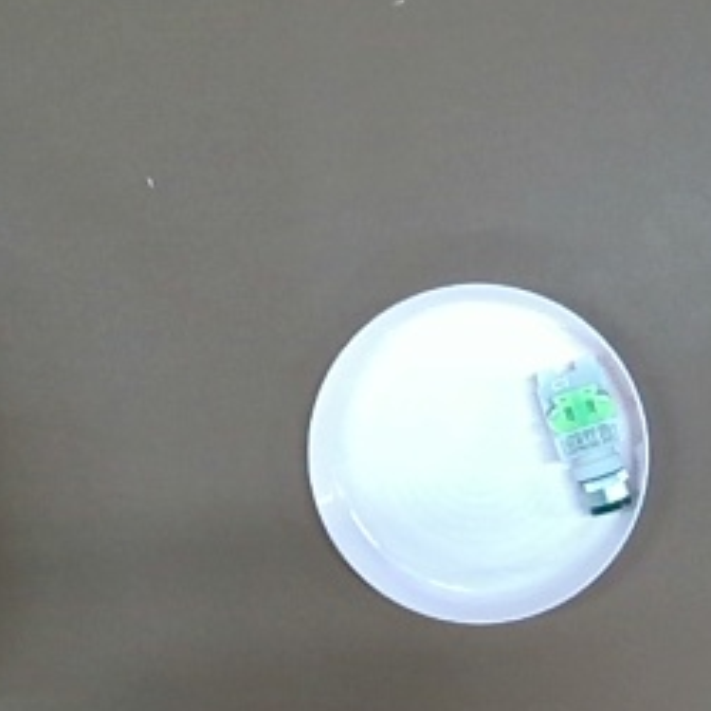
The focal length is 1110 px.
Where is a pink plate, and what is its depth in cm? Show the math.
Position in the image: (456, 473)
Edges: (308, 455), (649, 455)
Apparent size = 649 - 308 = 341 px
Physical size ≈ 18.5 cm
Depth = focal length * physical size / apparent size = 1110 * 18.5 / 341 = 60.2 cm
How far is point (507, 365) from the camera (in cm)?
60.1
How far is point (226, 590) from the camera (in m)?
0.62
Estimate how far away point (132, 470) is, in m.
0.62
